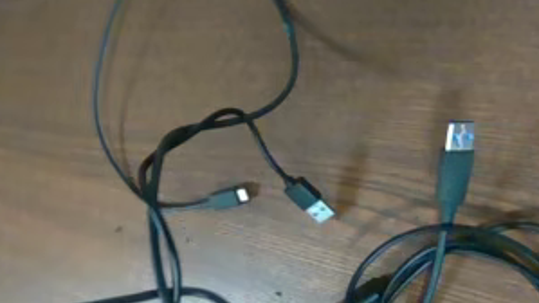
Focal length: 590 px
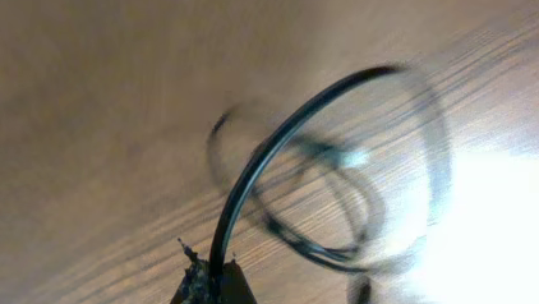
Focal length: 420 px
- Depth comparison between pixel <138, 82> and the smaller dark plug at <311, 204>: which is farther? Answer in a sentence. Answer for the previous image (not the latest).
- Pixel <138, 82> is deeper.
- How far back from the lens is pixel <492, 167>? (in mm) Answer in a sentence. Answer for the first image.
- The camera is 290 millimetres from pixel <492, 167>.
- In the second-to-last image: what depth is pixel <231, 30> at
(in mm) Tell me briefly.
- Estimated at 405 millimetres.
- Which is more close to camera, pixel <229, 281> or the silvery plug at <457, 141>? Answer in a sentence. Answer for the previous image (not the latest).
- Pretty sure it's the silvery plug at <457, 141>.
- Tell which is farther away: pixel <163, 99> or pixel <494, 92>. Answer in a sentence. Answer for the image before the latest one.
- I think pixel <163, 99>.
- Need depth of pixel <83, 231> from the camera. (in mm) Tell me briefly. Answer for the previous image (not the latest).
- Looks like 482 millimetres.
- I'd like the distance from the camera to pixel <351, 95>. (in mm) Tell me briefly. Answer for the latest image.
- Around 280 millimetres.
